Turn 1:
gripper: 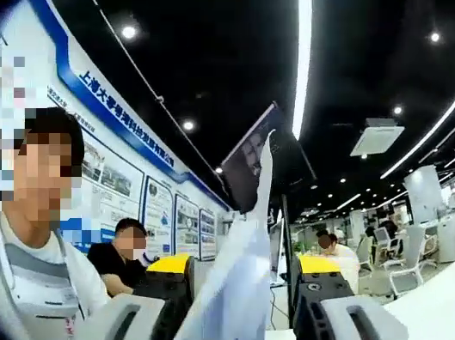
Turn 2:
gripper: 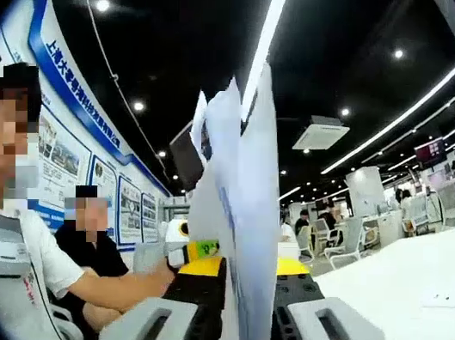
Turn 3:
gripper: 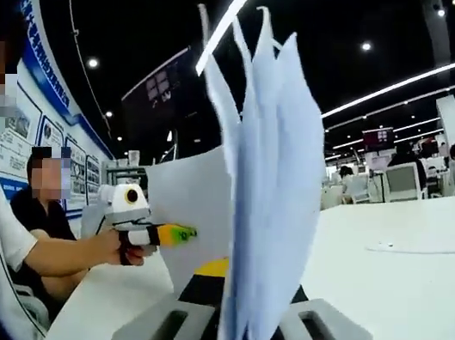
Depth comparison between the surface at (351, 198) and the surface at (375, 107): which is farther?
The surface at (375, 107) is farther.
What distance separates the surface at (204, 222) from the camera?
0.21 meters or so.
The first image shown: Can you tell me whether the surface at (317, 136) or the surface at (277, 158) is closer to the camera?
The surface at (277, 158) sits closer.
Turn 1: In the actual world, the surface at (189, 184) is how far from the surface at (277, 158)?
Roughly 2.93 meters in a straight line.
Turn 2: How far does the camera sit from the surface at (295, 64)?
Maybe 2.04 meters.
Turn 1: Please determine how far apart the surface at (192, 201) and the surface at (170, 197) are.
0.83 meters
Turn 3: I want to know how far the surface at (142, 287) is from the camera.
Maybe 0.26 meters.
